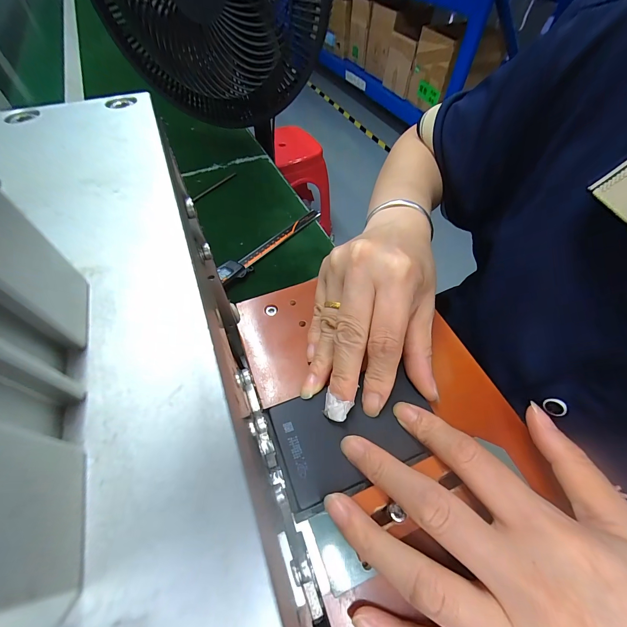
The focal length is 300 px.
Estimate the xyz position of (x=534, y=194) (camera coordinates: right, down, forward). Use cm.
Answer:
(15.6, -8.5, 21.1)

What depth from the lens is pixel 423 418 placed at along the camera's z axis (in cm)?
15.9

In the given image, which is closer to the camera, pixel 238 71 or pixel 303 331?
pixel 303 331

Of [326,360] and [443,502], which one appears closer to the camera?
[443,502]

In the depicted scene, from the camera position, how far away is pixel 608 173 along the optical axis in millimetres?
147

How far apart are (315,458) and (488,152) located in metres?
0.269

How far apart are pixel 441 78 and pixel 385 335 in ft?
6.361

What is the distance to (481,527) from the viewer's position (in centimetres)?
11.5

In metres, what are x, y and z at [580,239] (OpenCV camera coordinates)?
(0.153, -0.043, 0.171)

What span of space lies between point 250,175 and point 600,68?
45.3 centimetres

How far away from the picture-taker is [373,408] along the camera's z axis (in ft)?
0.551

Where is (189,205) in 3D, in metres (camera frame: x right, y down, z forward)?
(-0.052, -0.046, 0.126)

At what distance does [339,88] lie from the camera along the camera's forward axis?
2.146 m

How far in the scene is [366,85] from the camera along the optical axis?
2.017m

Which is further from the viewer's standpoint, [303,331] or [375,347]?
[303,331]

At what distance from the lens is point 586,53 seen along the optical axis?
17.2cm

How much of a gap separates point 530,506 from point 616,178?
0.158 metres

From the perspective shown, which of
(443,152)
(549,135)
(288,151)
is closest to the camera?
(549,135)

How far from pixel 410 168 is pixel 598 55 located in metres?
0.141

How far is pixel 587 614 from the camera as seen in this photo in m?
0.100

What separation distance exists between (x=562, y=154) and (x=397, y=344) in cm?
16.7

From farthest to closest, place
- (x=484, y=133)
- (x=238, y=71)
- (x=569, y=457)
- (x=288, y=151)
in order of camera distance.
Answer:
(x=288, y=151) > (x=238, y=71) > (x=484, y=133) > (x=569, y=457)

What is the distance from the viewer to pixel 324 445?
162mm
